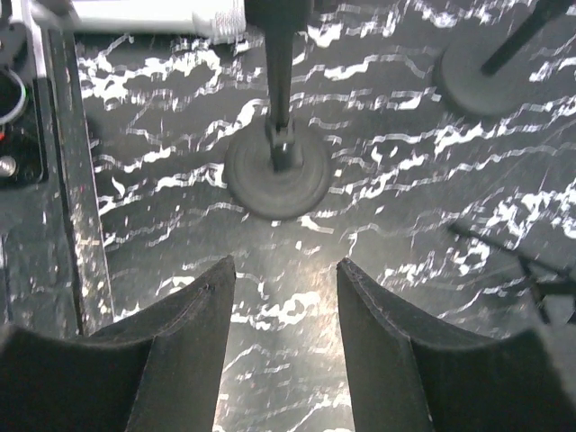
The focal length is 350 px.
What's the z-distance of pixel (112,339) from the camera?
6.5cm
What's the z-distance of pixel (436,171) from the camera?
39.2cm
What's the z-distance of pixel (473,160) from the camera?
39.7cm
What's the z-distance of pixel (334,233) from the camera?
37.3cm
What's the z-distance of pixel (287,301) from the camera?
35.8cm
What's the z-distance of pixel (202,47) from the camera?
41.1cm
